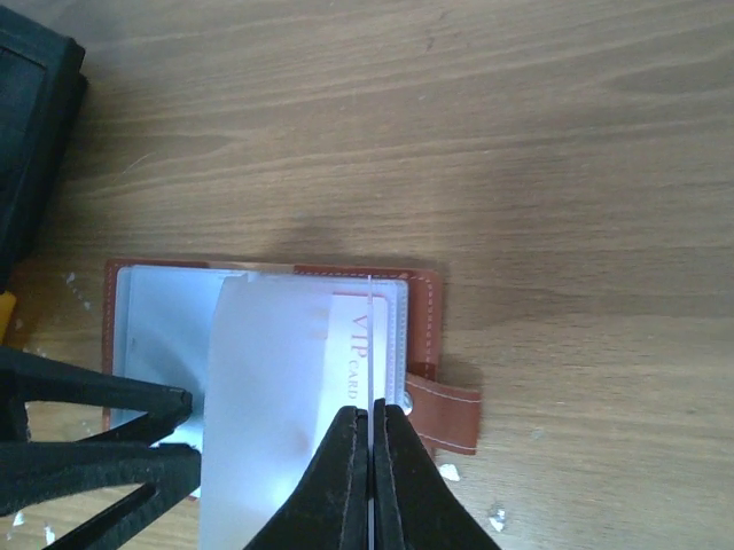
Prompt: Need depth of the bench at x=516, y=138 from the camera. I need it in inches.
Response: About 6.2 in from the camera.

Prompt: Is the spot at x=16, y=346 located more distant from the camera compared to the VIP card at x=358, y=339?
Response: yes

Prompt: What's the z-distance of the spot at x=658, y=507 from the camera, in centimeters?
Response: About 13.9 cm from the camera.

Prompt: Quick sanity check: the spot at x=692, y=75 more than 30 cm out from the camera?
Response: no

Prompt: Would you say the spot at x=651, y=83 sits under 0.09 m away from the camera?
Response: no

